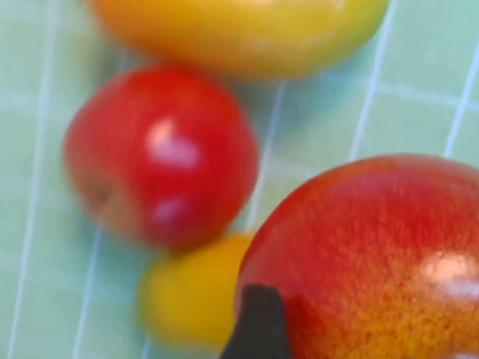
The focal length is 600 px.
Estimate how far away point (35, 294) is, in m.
0.343
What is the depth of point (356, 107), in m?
0.272
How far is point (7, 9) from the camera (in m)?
0.300
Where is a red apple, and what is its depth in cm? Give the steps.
Location: (161, 149)
Edges: (98, 91), (229, 222)
Size in the image = sqrt((229 - 98)^2 + (222 - 91)^2) = 185 px
Physical size ≈ 7.4 cm
Depth = focal length * physical size / size in the image = 600 * 7.4 / 185 = 24.0 cm
